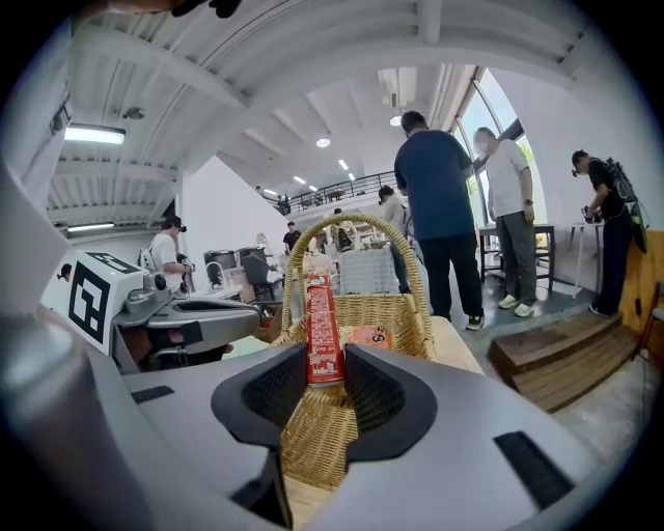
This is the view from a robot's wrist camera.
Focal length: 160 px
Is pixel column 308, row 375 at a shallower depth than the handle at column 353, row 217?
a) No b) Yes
b
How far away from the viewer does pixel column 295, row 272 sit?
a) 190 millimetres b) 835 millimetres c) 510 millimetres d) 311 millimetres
a
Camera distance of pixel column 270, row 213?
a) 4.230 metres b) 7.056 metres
a
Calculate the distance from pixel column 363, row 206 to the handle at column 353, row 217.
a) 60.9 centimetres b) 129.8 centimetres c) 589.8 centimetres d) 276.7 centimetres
c
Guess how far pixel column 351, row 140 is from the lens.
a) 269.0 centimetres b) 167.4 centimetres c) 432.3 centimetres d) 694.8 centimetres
c
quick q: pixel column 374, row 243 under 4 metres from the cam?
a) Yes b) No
a
